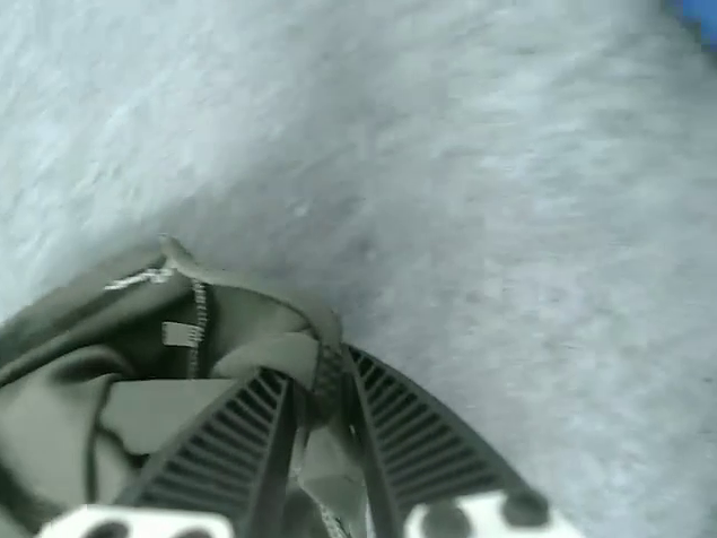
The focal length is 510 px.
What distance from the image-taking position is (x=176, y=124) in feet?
0.88

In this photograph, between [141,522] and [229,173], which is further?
[229,173]

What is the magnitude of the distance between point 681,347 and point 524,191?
4.05 inches

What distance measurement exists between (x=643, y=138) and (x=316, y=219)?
16.1 centimetres

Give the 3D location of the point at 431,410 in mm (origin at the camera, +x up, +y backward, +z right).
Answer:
(-29, -103, 15)

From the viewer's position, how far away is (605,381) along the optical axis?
244 millimetres

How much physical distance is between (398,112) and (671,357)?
17.5 centimetres

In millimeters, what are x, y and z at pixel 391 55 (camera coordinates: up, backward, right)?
(106, -256, 16)

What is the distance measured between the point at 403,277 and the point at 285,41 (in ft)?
0.44

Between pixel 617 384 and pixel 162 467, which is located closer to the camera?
pixel 162 467

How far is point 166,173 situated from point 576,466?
25.3 centimetres

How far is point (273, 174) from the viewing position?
0.863ft

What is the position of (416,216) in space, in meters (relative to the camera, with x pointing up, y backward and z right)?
(0.026, -0.254, 0.029)

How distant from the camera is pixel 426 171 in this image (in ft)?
0.83

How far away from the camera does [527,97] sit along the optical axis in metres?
0.25

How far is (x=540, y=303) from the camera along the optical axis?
24.7cm

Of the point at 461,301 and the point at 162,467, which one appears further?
the point at 461,301

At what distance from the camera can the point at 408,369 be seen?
25.4 cm

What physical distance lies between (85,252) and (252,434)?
22.2cm

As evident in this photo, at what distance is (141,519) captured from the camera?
0.07 m

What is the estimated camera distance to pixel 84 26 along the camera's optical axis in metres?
0.28

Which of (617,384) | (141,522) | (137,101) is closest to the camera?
(141,522)

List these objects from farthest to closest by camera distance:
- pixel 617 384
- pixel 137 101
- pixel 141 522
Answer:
pixel 137 101
pixel 617 384
pixel 141 522
